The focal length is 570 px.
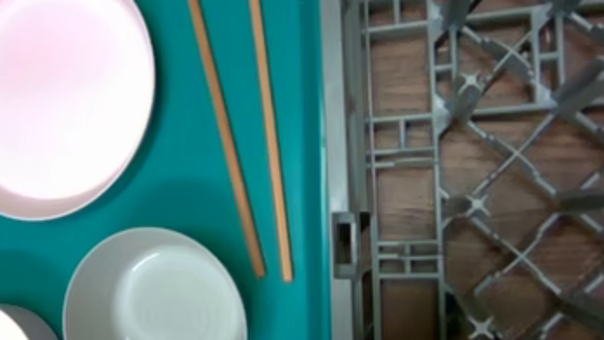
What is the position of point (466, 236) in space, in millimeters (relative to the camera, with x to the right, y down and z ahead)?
(90, 38, 329)

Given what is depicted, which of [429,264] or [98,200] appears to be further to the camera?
[98,200]

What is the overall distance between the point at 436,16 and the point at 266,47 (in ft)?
0.329

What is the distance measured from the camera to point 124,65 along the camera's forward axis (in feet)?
1.231

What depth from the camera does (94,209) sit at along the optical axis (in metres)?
0.380

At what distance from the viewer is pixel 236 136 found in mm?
364

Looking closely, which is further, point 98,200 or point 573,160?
point 98,200

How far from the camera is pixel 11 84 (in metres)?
0.395

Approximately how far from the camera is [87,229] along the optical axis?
14.93 inches

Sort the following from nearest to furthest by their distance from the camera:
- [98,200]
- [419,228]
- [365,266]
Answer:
[365,266] < [419,228] < [98,200]

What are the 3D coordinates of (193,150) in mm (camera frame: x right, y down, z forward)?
(-72, -13, 369)

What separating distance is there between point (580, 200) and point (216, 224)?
20.3 centimetres

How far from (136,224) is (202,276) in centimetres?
6.0

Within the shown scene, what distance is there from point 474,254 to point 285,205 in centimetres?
11.1

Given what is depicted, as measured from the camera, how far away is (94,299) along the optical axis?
346mm

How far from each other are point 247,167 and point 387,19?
0.392 ft

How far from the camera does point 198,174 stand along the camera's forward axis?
1.204ft

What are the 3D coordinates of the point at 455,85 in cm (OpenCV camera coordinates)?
(7.9, -4.4, 31.8)

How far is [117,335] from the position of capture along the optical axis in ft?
1.175

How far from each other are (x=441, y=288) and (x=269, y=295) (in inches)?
4.00

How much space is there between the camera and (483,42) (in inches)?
12.81

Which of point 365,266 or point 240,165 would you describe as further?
point 240,165

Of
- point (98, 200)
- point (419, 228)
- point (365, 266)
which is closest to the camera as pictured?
point (365, 266)
